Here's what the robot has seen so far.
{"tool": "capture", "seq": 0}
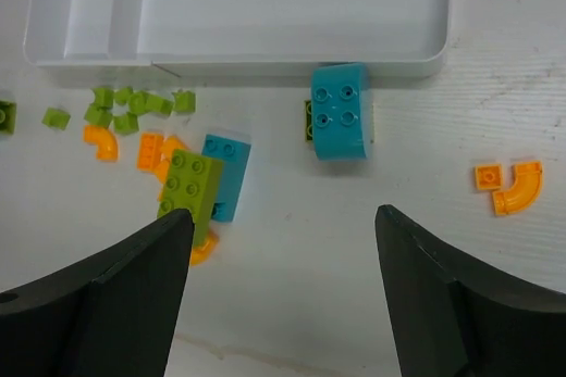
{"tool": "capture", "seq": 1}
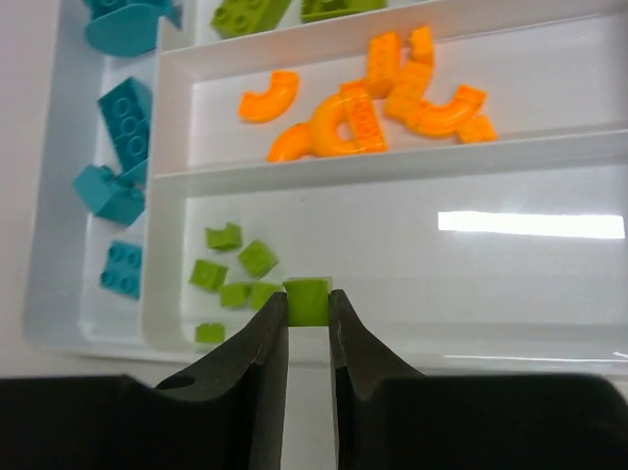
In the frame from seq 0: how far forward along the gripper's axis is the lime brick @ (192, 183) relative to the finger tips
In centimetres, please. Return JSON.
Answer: {"result_cm": 9.3}
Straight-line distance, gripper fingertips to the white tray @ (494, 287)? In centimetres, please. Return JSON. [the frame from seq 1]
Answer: {"result_cm": 11.3}
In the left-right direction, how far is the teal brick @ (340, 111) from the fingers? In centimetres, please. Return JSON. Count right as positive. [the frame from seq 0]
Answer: {"right_cm": 3.2}
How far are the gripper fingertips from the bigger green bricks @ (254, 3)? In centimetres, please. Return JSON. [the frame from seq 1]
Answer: {"result_cm": 20.0}
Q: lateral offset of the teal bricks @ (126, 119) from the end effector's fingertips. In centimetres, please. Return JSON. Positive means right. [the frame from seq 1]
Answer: {"right_cm": -12.5}
